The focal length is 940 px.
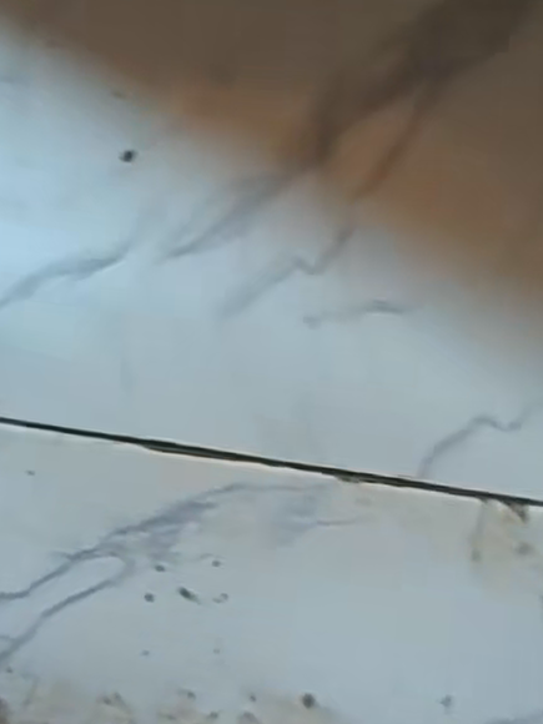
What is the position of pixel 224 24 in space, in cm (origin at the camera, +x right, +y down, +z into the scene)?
(-2.6, -17.5, 50.1)

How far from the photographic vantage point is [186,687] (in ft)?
1.63

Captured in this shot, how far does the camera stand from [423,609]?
1.699 ft

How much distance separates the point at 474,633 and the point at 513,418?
11.9cm

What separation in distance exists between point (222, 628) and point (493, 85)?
1.057 ft

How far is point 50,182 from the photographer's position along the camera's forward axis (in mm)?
480

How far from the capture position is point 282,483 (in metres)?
0.51

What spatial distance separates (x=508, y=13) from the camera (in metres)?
0.52

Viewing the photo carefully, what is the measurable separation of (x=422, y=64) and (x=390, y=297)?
123 mm

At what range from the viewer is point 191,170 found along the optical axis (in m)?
0.50

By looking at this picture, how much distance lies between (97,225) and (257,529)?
18.2 centimetres

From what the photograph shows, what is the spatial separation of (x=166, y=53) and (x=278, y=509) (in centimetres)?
24.7

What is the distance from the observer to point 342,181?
1.662 feet

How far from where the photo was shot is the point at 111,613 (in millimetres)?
491

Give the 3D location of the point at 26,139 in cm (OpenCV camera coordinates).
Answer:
(-12.5, -11.3, 47.9)

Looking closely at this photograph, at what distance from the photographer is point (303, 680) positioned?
1.673 feet

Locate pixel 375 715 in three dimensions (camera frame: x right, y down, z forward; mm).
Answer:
(56, 194, 515)

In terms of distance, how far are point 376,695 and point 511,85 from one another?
0.34m
